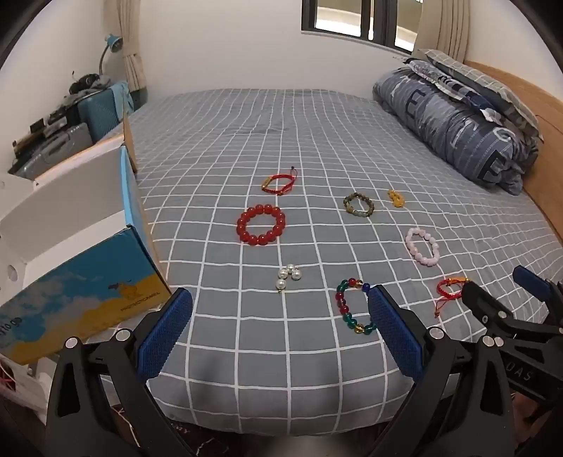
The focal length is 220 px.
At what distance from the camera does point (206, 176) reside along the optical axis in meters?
0.422

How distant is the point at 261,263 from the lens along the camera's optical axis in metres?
0.271

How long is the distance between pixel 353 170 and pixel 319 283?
0.329 m

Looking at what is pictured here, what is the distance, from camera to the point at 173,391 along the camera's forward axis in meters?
0.147

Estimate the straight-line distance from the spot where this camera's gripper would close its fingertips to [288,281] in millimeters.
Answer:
126

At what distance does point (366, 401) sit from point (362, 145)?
68.9 cm

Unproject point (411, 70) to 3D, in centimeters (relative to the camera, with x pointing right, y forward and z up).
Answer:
(70.9, 75.7, 86.8)

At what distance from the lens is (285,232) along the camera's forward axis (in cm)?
31.1

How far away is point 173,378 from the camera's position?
6.16 inches

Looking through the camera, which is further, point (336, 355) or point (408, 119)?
point (408, 119)

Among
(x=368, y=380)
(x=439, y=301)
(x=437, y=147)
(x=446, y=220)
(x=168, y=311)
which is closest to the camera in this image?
(x=168, y=311)

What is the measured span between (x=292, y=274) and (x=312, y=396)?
14.3 centimetres

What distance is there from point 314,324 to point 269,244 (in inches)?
5.04

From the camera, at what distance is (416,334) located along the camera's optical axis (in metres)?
0.063

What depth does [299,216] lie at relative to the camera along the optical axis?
335 millimetres

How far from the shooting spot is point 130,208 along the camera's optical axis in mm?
160

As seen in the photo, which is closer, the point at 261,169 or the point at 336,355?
the point at 336,355

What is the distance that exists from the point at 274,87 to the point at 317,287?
4.020 ft

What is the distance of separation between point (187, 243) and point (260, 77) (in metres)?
1.164

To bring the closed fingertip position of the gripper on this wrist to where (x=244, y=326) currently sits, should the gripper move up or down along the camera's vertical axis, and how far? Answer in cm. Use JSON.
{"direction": "down", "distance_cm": 6.4}

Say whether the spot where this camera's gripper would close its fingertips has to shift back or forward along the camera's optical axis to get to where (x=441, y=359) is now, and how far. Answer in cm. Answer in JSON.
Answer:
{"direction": "back", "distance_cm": 8.3}

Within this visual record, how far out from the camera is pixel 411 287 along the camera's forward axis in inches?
9.56

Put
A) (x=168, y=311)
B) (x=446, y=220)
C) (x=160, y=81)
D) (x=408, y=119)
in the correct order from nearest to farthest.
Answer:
(x=168, y=311), (x=446, y=220), (x=408, y=119), (x=160, y=81)

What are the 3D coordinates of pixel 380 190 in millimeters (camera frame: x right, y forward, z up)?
(210, 413, 86)

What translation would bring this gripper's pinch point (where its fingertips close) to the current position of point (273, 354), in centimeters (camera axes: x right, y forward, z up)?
(-0.6, 5.4, -8.4)

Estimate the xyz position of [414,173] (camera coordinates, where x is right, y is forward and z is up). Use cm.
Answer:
(37.0, 49.9, 15.7)

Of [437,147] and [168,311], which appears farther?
[437,147]
